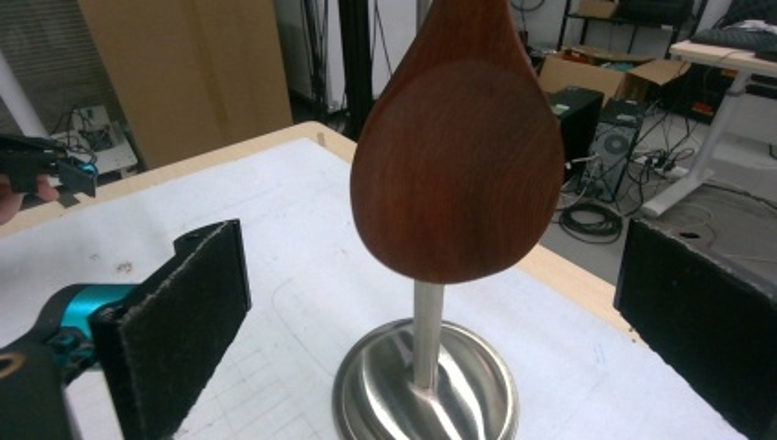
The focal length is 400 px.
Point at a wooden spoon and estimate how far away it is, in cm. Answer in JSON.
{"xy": [457, 173], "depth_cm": 14.3}
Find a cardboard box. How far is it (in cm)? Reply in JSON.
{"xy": [189, 50], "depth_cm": 172.2}
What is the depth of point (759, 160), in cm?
193.0
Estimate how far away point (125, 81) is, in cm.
166.2
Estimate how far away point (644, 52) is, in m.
2.585
